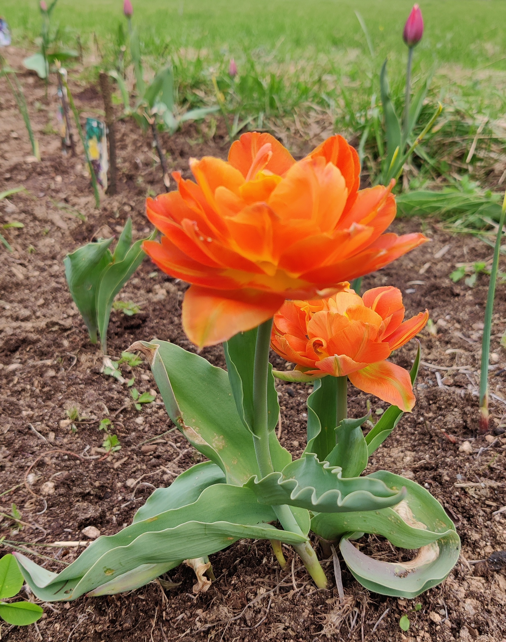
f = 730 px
Looking at this photo, is the large orange tulip bloom @ [270, 232] or the wavy-edged leaf @ [162, 542] farther from where the picture was taken? Return JSON.

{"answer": "wavy-edged leaf"}

Seen from the camera, which is farther off, the green tulip stem @ [266, 453] or pixel [469, 472]? Return JSON.

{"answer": "pixel [469, 472]"}

Which is farther from the spot the photo was taken from, the smaller orange tulip bloom @ [351, 340] or pixel [56, 425]? Return JSON.

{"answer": "pixel [56, 425]"}

depth of pixel [10, 528]
Report lengths in cm. Return JSON.

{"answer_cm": 43.9}

What's the distance to pixel [328, 258] from the camera position in cm? Return JSON.

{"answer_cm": 26.3}

How much distance lies between the large orange tulip bloom @ [270, 232] and the wavy-edged leaf @ [162, 542], point to point in cm? Return JSON.

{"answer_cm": 15.1}

Taking depth into account, what's the distance between the green tulip stem @ [266, 453] and the smaller orange tulip bloom @ [351, 340] in cm? Return JSON.

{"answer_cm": 6.9}

